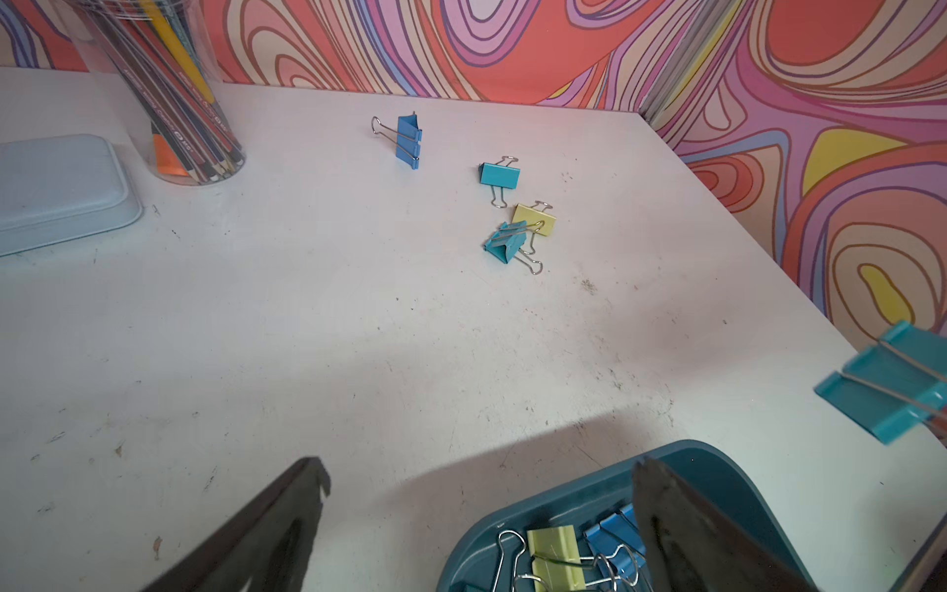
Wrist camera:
Cropping steadily from the left border, which object starts losing pixels first: the blue clip at (856,389) or the yellow clip at (530,214)? -> the yellow clip
If the blue clip at (856,389) and the yellow clip at (530,214) got mixed up and traded places, where would the yellow clip at (530,214) sit relative to the blue clip at (856,389) afterward, right or left? -> right
A horizontal line sweeps down the photo from the top edge. Which of the yellow clip at (530,214) or the blue clip at (856,389) does it touch first? -> the yellow clip
If your eyes travel down the frame, which of the blue clip at (856,389) or the yellow clip at (530,214) is the final one they meet? -> the blue clip
